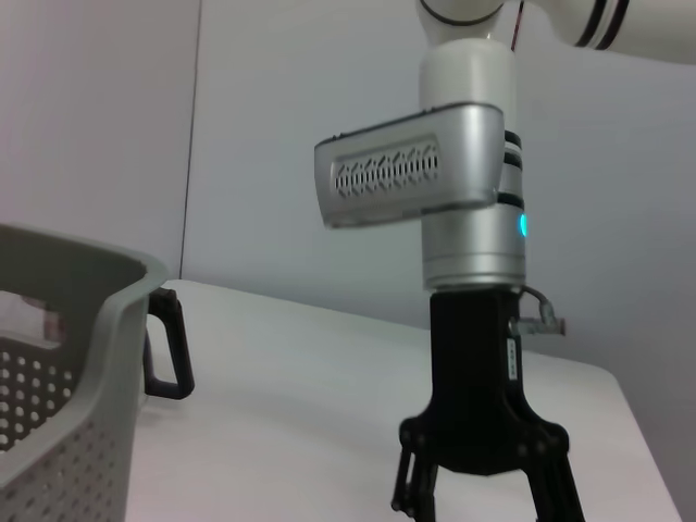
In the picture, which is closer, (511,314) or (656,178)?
(511,314)

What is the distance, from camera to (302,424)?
0.580m

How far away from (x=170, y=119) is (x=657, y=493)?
66.2cm

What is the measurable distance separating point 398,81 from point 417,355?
344 mm

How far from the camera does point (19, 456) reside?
22.0 centimetres

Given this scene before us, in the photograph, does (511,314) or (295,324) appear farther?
(295,324)

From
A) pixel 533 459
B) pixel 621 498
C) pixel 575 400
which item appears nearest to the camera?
pixel 533 459

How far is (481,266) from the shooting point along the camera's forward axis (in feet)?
1.180

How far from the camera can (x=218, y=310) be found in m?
0.821

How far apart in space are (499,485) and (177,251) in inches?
22.03

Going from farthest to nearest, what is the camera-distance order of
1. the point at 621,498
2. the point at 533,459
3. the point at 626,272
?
the point at 626,272, the point at 621,498, the point at 533,459

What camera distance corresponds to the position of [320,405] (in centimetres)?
62.1

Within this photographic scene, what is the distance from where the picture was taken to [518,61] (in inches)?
31.64

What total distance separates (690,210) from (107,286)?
28.47 inches

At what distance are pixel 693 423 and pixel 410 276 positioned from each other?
1.362ft

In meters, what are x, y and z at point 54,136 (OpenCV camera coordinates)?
(-0.265, -0.119, 0.620)

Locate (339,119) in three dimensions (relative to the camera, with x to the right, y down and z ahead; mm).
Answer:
(-1, -189, 859)

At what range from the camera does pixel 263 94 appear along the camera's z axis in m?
0.862

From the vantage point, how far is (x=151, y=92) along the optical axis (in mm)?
775

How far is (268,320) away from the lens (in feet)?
2.664

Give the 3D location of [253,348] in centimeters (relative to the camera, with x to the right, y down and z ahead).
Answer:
(-9.5, 9.2, 72.6)

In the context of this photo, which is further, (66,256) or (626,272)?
(626,272)

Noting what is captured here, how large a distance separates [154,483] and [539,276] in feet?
1.893
